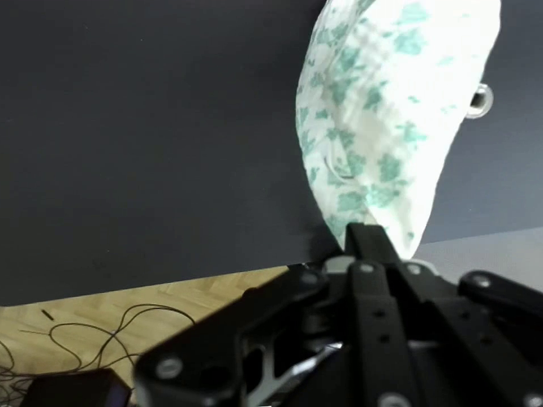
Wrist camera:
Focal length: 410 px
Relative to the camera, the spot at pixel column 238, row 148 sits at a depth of 44.7 centimeters.
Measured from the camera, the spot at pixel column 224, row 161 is 45.9 centimeters away.
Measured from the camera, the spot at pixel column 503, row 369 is 7.5 centimeters away.
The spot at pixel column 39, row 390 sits 219.1 centimeters from the camera.
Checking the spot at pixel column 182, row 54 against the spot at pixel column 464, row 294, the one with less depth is the spot at pixel column 464, row 294.
